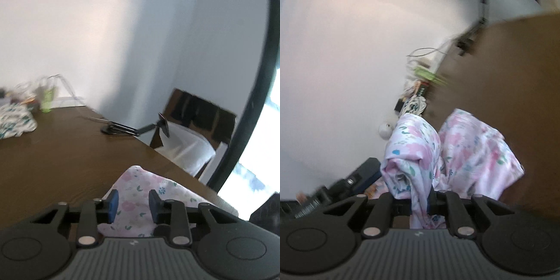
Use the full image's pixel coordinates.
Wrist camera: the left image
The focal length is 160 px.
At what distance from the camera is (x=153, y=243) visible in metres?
0.053

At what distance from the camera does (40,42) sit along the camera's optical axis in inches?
18.25

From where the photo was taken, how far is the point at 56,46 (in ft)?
1.723

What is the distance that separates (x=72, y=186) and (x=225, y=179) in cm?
112.6

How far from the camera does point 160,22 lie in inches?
32.64

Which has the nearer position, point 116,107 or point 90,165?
point 90,165

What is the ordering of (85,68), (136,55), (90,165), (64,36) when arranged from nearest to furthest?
(90,165), (64,36), (85,68), (136,55)

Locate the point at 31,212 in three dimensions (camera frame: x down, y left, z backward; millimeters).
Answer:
(104, 162, -182)

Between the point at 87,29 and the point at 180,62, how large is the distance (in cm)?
79.3

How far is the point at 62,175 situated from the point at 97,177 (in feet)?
0.233

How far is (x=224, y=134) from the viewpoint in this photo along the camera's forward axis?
0.710 m

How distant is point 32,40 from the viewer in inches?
17.08

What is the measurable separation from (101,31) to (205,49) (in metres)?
0.772

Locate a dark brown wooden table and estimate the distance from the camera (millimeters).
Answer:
(27, 163), 270 millimeters

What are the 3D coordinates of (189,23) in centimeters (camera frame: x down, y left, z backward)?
(-95.2, -40.3, -100.2)

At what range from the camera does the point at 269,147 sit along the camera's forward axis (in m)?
1.242

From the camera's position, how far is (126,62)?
829mm

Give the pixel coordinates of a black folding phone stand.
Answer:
[134, 130]

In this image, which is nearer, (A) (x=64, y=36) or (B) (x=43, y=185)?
(B) (x=43, y=185)
